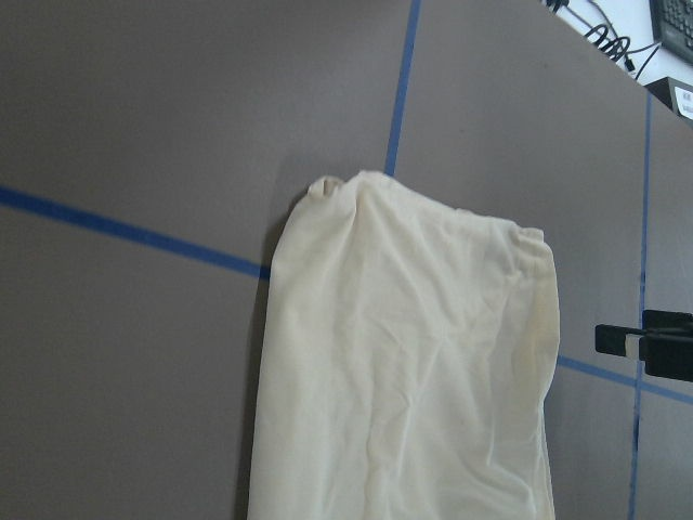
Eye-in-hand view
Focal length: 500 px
the surface at x=300, y=144 ↔ the surface at x=474, y=325 distance (m) = 0.216
closer: the surface at x=300, y=144 or the surface at x=585, y=129 = surface at x=300, y=144
the surface at x=265, y=190 distance to camera (m) = 0.349
the surface at x=474, y=325 z distance from camera (m) = 0.442
proximity winner the surface at x=360, y=182 vs the surface at x=195, y=315 = surface at x=195, y=315
the surface at x=312, y=327 depth estimate (m) = 0.344
